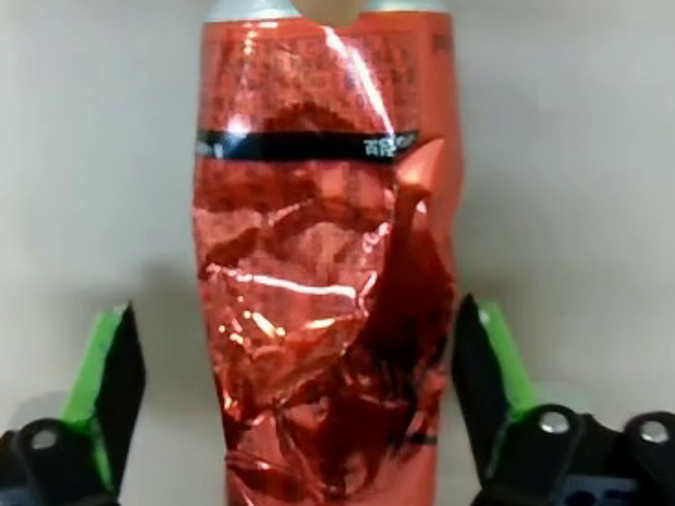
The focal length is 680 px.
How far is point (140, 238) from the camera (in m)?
0.17
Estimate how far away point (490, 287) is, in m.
0.16
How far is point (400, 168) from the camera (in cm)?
12.0
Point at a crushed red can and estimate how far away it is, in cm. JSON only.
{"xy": [330, 149], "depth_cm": 12.0}
